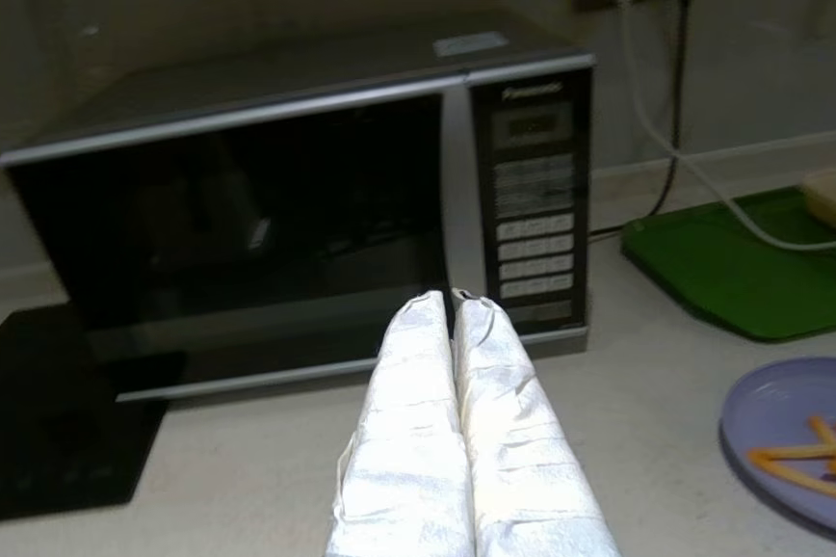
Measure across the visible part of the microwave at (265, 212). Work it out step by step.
Physical span: about 45.9 cm
Endpoints: (41, 242), (588, 171)
Span in pixels = sqrt((588 - 41)^2 + (242 - 171)^2) = 552 px
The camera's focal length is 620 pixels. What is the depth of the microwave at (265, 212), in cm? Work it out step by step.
Depth = focal length * physical span / span in pixels = 620 * 45.9 / 552 = 51.6 cm
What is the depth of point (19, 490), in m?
0.577
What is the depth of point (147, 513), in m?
0.533
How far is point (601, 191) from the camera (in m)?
0.899
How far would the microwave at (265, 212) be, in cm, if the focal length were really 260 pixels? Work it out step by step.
Depth = focal length * physical span / span in pixels = 260 * 45.9 / 552 = 21.6 cm
